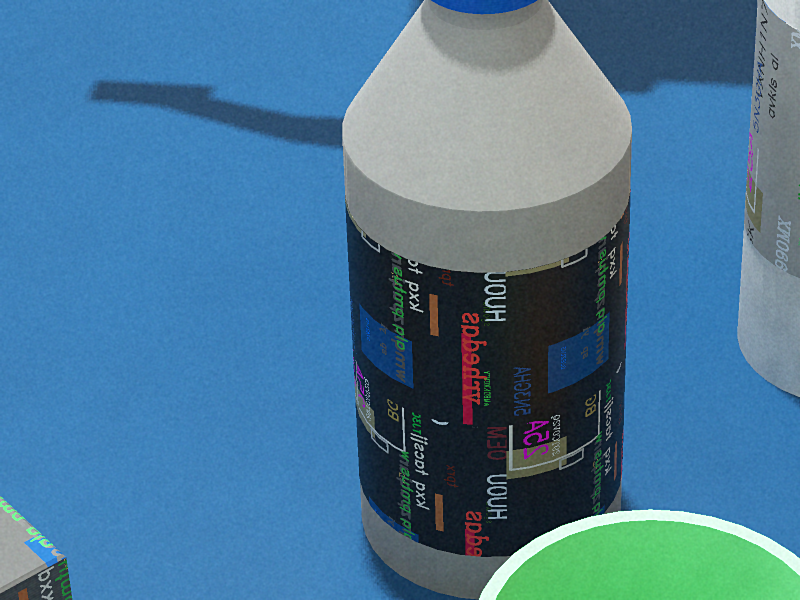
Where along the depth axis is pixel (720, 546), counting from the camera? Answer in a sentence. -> It's about 0.526 m away.
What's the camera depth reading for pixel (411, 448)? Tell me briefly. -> Depth: 0.649 m.
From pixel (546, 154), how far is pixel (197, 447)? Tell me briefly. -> Roughly 0.168 m.
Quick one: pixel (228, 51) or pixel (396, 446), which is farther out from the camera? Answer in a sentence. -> Pixel (228, 51) is further.
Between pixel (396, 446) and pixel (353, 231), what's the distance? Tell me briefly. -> Around 0.058 m, point to point.
